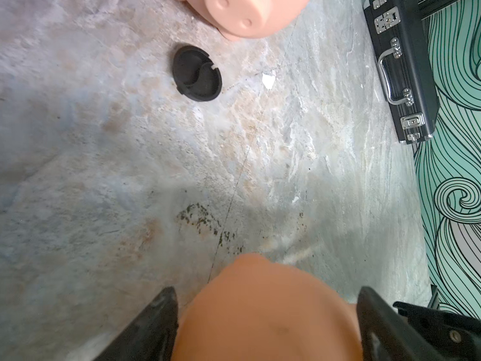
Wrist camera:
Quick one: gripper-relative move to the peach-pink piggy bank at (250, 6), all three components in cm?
left 0.7, up 11.1 and forward 8.2
